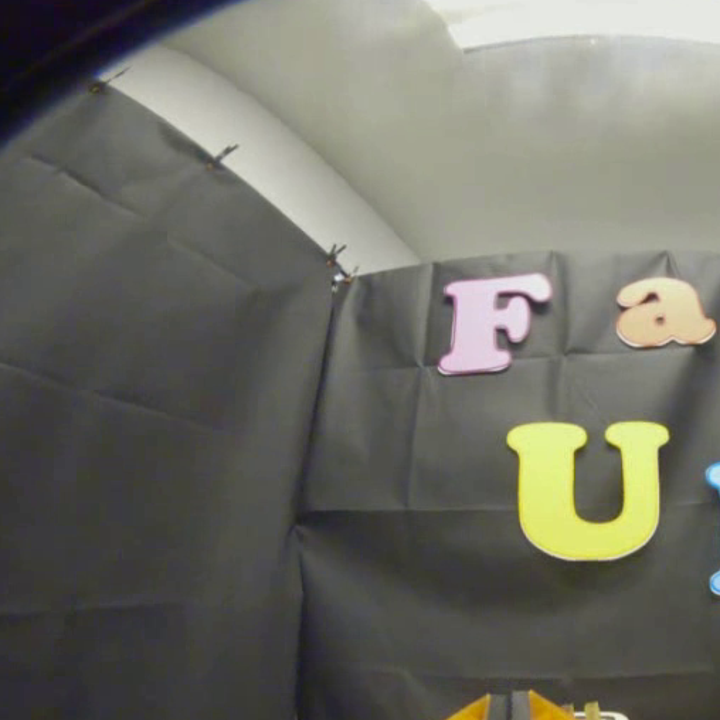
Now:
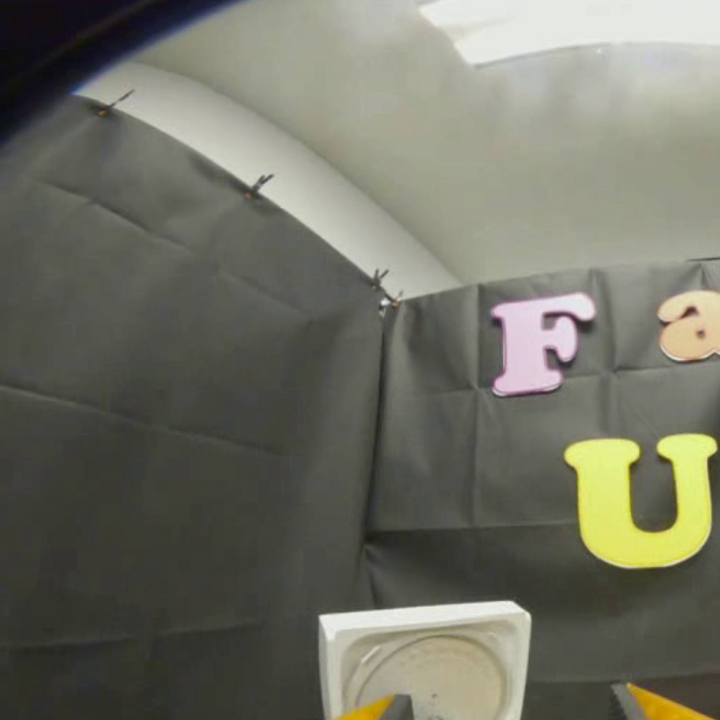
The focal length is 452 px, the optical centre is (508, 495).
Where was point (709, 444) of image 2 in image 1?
[661, 433]
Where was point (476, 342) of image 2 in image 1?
[426, 319]
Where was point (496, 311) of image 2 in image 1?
[449, 288]
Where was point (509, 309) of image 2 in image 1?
[462, 287]
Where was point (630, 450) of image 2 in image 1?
[576, 435]
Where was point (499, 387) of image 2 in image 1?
[444, 366]
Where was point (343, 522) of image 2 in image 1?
[274, 500]
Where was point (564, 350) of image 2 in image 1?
[515, 331]
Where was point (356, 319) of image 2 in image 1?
[305, 292]
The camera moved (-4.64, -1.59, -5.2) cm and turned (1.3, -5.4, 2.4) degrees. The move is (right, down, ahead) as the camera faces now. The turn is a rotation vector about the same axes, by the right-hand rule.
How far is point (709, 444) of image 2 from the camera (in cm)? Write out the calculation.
Same point in image 1: (661, 433)
Lens distortion: too large to triangulate
Depth by eye ≈ 97.6 cm
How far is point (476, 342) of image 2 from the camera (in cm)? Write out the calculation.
Same point in image 1: (426, 319)
Lens distortion: too large to triangulate
Depth by eye ≈ 124.6 cm
